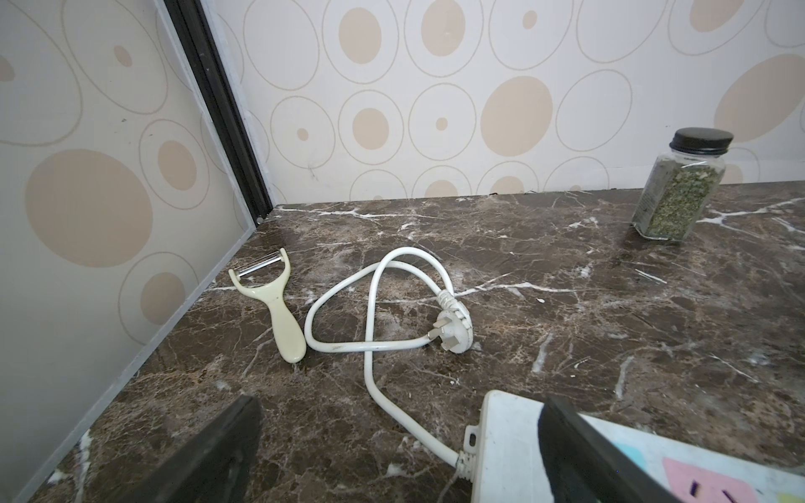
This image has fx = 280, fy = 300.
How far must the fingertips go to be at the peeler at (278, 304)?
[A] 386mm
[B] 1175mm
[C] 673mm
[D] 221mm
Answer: [D] 221mm
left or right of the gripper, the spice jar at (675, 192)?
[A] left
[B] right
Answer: [B] right
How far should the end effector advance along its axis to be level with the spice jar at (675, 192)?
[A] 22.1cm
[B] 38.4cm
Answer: [A] 22.1cm
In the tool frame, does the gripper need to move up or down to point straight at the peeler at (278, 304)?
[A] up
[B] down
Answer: [B] down
